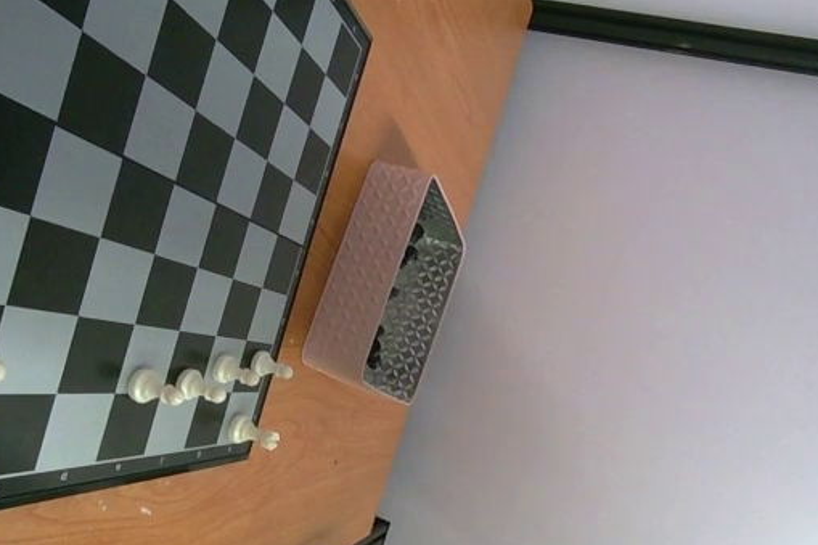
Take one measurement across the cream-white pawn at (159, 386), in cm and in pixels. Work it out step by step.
Actual size ≈ 2.2 cm
Edge pixels: (129, 384), (180, 389)
Size in pixels = sqrt((180 - 129)^2 + (389 - 384)^2) = 51 px
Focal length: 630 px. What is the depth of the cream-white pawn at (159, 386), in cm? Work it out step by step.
Distance = focal length * actual size / size in pixels = 630 * 2.2 / 51 = 27.2 cm
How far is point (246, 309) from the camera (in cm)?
35.5
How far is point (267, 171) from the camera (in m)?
0.335
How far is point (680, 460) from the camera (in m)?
0.774
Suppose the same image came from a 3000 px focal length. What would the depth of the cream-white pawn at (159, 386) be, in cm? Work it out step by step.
Distance = focal length * actual size / size in pixels = 3000 * 2.2 / 51 = 129.4 cm
